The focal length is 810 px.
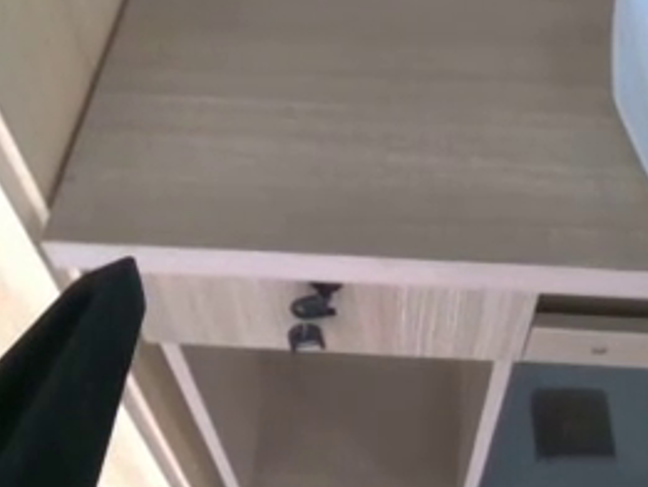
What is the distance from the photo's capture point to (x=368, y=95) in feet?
1.97

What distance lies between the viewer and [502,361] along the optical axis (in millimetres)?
669

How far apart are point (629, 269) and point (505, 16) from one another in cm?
25.0

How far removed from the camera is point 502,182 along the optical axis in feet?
1.79

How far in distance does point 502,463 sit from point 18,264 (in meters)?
0.82

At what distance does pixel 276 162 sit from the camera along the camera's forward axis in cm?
56.3

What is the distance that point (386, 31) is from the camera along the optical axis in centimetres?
64.4

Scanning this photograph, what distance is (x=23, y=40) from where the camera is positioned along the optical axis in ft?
1.70

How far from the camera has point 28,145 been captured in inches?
20.73

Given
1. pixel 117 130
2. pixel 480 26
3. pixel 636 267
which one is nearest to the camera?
pixel 636 267

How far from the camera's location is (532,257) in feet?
1.67

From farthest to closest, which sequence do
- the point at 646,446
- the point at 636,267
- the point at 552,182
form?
the point at 646,446, the point at 552,182, the point at 636,267

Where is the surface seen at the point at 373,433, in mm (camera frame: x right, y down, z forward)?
(65, 254, 1084)

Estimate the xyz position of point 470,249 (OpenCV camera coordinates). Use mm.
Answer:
(90, 5, 512)

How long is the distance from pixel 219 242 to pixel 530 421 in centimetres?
82.9

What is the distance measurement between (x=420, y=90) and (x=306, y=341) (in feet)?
0.65

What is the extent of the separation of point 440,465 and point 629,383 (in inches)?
15.25

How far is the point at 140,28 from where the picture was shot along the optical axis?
651mm

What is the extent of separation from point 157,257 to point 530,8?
13.88 inches

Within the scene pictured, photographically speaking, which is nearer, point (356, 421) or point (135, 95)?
point (135, 95)

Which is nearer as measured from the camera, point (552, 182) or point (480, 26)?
point (552, 182)

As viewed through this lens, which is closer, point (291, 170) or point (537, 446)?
point (291, 170)

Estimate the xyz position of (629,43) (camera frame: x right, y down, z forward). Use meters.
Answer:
(0.191, -0.124, 0.520)
